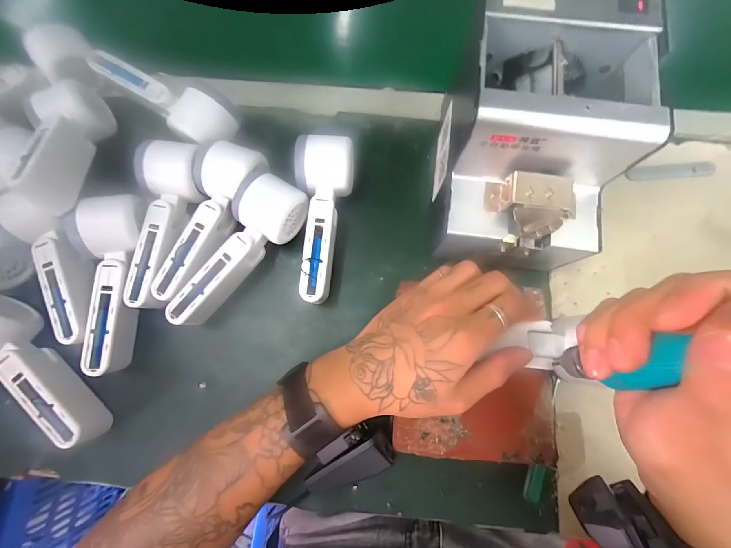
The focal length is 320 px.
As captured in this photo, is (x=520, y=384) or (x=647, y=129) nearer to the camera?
(x=647, y=129)

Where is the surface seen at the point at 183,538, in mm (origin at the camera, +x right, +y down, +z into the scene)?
(-126, 184, 220)

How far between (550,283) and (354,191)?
8.92 inches

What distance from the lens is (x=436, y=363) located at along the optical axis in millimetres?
215

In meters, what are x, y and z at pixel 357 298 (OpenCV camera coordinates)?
(-0.008, 0.025, 0.329)

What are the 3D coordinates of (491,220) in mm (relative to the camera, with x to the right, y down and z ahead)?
(103, -44, 259)

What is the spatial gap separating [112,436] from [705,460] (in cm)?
41.7

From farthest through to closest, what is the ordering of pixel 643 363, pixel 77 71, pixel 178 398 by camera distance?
pixel 77 71 > pixel 178 398 > pixel 643 363

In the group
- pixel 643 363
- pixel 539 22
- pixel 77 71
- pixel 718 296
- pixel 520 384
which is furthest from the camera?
pixel 77 71

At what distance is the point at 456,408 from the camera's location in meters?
0.225

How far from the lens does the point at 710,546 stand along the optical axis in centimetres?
16.6

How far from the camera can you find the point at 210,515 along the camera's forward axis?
22.1 cm

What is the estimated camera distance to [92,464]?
28.5 centimetres

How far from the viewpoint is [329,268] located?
330mm

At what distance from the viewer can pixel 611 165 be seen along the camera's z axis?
9.99 inches

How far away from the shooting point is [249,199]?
29.2 cm

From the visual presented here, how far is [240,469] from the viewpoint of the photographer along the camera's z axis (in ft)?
0.746

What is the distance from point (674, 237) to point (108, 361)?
1.876ft

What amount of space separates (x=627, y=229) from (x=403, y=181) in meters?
0.244

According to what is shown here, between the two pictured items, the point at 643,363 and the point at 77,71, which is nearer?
the point at 643,363

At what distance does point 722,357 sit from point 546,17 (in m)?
0.234

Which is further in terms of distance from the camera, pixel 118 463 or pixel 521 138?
pixel 118 463

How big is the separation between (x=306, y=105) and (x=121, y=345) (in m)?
0.312
